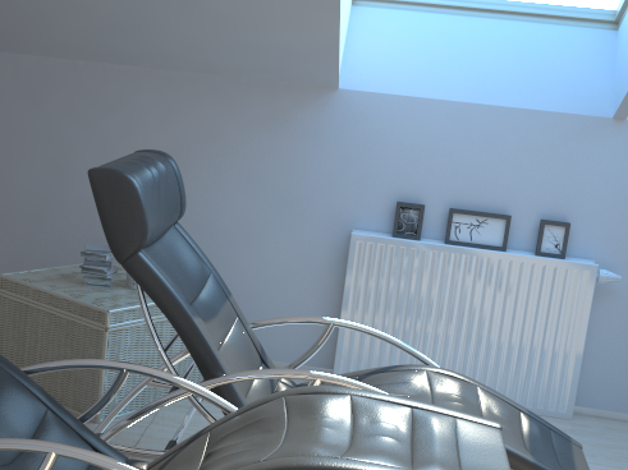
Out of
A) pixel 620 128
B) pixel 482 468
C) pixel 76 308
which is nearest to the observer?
pixel 482 468

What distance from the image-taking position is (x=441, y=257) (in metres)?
5.75

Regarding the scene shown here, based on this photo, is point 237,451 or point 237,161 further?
point 237,161

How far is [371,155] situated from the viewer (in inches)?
229

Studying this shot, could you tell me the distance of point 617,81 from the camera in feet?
18.8

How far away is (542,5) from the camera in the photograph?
592 cm

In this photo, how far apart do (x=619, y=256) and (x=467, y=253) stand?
75 cm

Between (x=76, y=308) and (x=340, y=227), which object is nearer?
(x=76, y=308)

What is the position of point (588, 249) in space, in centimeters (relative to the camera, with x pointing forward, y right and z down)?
(582, 135, 7)

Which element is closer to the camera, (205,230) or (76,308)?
(76,308)

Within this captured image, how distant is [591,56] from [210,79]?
74.8 inches

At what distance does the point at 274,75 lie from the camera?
18.8ft

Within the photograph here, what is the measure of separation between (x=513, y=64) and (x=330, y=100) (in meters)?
0.92

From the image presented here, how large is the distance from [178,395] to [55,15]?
2430mm

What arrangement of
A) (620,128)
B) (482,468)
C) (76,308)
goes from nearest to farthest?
(482,468)
(76,308)
(620,128)

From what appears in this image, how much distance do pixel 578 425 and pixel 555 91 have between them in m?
1.65

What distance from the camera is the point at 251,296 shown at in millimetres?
5990

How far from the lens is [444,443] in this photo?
125 inches

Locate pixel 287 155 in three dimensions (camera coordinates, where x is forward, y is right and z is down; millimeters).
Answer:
(5855, -140, -411)

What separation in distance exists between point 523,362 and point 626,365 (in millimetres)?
522

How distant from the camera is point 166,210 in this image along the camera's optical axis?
419cm

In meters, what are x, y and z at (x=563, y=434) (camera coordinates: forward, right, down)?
(4.37, 0.92, 0.75)

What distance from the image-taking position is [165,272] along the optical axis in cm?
389
